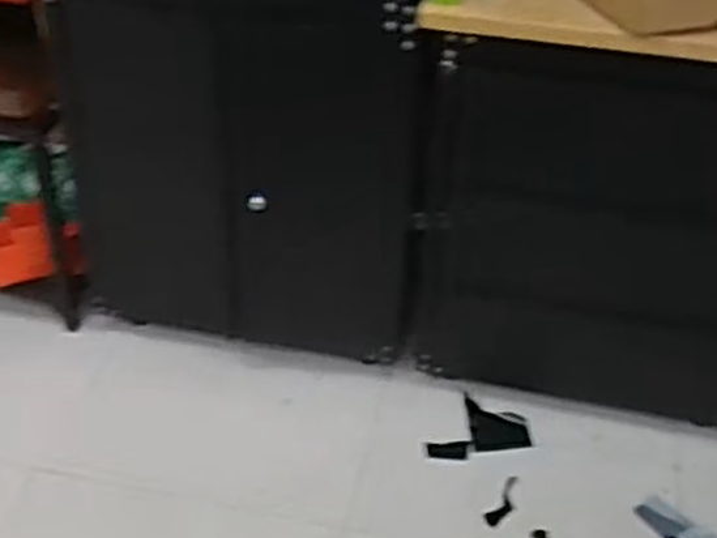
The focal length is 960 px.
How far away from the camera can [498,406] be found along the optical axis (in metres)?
2.003

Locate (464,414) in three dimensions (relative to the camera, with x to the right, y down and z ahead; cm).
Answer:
(21.9, 30.0, 197.7)

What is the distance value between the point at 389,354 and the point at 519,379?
289mm

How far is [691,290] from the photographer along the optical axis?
1.789 m

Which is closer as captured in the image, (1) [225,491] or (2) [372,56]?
(2) [372,56]

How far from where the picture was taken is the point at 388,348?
6.520 ft

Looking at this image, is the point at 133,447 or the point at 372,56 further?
the point at 133,447

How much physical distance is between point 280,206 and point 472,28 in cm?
50.1

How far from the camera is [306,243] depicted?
1844 millimetres

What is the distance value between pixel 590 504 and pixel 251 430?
0.697 meters

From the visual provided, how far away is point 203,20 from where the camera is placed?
1.654 m

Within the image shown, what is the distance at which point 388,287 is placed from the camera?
191.2 cm

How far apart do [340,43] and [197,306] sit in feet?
2.182

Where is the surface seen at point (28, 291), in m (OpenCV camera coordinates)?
(-0.751, 0.052, 2.214)

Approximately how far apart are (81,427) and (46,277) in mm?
336

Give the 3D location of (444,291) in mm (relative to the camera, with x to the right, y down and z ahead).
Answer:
(178, 47, 1979)

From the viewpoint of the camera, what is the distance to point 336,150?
172.5cm

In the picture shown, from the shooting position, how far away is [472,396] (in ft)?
6.652

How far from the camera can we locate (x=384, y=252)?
185.5 centimetres

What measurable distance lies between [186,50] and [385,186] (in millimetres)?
426
